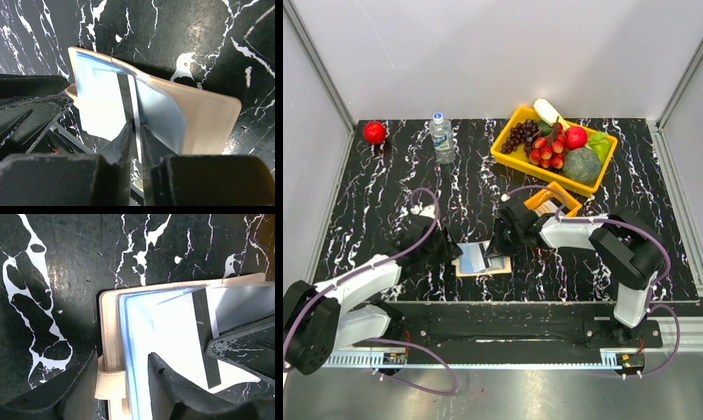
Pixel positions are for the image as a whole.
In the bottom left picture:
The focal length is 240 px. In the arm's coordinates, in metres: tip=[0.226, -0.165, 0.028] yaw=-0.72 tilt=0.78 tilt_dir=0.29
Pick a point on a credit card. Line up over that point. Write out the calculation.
Credit card: pixel (176, 351)
Where the gripper would land: (110, 349)
Offset right in the picture ≈ 0.049 m
Offset up in the picture ≈ -0.006 m
Picture right, in the arm's axes = (cos(yaw), sin(yaw)) = (cos(-0.72), sin(-0.72)) = (0.752, -0.659)
Picture up, in the arm's axes = (-sin(yaw), cos(yaw)) = (0.659, 0.752)
Move = offset right × picture right + offset up × picture up = 0.049 × (0.752, -0.659) + (-0.006) × (0.659, 0.752) = (0.033, -0.037) m
Goal = tip + move = (0.226, -0.165) + (0.033, -0.037) = (0.259, -0.202) m
Distance to move = √(0.033² + (-0.037)²) = 0.050 m
Already lined up (within 0.02 m)? 0.050 ≥ 0.02, so no
